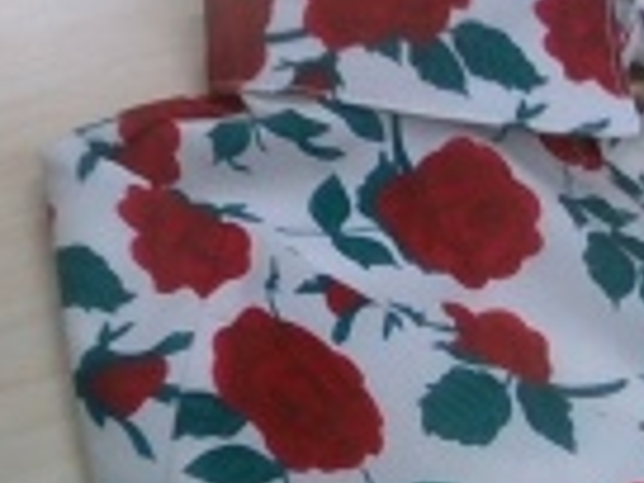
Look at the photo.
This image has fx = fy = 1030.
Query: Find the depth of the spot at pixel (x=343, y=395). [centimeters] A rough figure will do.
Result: ~20 cm.
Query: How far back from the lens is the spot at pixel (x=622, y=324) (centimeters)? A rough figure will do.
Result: ~23 cm.
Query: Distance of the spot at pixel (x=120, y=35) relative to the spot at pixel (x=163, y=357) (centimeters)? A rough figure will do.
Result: ~10 cm.
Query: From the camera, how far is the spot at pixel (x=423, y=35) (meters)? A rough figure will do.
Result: ~0.23 m.
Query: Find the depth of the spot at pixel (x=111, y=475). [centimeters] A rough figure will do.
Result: ~17 cm.
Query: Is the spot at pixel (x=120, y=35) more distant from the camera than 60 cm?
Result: No.
